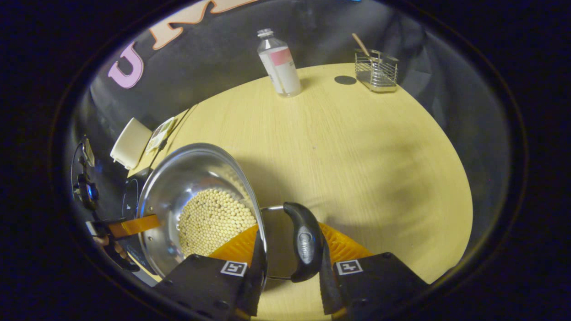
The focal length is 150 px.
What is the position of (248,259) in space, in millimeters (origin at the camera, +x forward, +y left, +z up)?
(71, 24, -71)

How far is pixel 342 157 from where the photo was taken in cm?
19.8

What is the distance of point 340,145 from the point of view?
209 mm

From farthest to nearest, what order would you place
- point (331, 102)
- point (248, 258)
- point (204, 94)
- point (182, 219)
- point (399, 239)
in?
point (204, 94) → point (331, 102) → point (182, 219) → point (399, 239) → point (248, 258)

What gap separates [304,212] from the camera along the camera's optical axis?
0.107 metres

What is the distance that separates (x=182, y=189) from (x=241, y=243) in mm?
193

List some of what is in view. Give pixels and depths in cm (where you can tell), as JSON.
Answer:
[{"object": "beans", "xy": [210, 221], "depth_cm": 18.5}, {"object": "pot", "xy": [178, 179], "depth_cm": 20.1}, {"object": "wire holder", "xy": [376, 69]}, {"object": "bottle", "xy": [279, 65], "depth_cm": 23.1}]

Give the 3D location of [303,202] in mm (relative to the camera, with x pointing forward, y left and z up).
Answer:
(180, -23, -61)

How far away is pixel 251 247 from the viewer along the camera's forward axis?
0.087 m

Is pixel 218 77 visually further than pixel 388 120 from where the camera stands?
Yes

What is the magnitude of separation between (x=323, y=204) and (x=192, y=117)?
49.6 centimetres

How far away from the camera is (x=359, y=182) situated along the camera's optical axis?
0.564 feet

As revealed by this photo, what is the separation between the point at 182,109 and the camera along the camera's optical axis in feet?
1.524

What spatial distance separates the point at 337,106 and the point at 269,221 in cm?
25.6

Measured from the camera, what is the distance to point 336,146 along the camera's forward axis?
0.210 metres

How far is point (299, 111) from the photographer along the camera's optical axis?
27.3cm

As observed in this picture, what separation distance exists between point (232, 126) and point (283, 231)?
0.865 ft

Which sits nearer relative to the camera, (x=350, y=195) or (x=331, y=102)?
(x=350, y=195)
